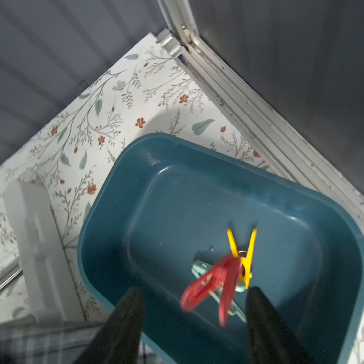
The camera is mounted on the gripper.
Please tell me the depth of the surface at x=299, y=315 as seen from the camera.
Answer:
About 20.4 centimetres.
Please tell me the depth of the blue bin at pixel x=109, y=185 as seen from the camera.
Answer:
About 25.2 centimetres.
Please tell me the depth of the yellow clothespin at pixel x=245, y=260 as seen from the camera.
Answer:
About 22.7 centimetres.
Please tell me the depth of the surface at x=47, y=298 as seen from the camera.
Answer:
About 27.6 centimetres.
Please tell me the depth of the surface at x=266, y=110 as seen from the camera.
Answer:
About 28.9 centimetres.
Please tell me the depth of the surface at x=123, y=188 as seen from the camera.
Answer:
About 26.9 centimetres.
